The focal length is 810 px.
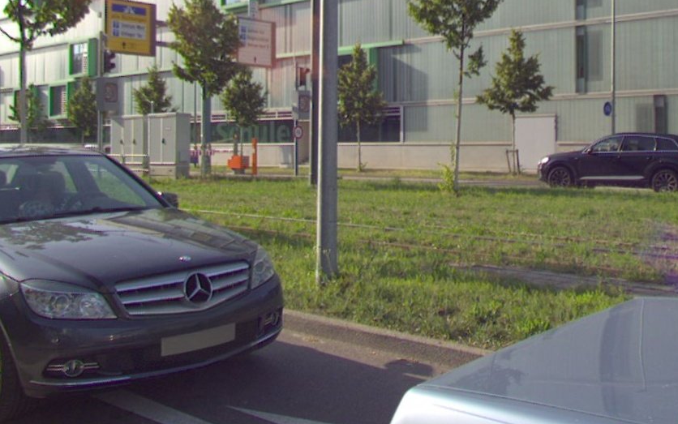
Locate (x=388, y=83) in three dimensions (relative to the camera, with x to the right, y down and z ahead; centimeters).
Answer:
(307, -762, 4863)

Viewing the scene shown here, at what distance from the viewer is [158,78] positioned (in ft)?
188

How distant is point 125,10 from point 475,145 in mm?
19969

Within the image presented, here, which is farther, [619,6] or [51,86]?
[51,86]

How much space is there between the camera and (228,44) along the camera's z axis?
25.8m

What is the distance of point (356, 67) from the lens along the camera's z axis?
42.8m

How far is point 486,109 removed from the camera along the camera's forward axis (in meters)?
43.8

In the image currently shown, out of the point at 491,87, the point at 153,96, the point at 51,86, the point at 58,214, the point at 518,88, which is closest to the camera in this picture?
the point at 58,214

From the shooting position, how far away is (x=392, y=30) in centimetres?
4787

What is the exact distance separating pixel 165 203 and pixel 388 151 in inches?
1705

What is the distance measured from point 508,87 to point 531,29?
7.84m

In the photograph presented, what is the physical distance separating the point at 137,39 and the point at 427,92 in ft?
58.9

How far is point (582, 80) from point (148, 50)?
2109 centimetres

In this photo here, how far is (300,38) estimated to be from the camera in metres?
53.7

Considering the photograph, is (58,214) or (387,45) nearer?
(58,214)

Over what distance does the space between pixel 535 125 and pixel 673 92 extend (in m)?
7.36

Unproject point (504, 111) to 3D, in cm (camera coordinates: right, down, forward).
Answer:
(764, -449, 3673)

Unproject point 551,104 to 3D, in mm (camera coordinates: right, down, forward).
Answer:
(10998, -5398, 41042)

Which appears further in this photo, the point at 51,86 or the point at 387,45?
the point at 51,86

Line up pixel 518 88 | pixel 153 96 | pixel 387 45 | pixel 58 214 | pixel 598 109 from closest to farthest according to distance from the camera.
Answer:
pixel 58 214 < pixel 518 88 < pixel 598 109 < pixel 387 45 < pixel 153 96

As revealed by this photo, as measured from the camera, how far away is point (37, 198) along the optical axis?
628cm

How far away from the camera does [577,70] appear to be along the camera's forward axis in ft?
131

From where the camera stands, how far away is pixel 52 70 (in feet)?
257
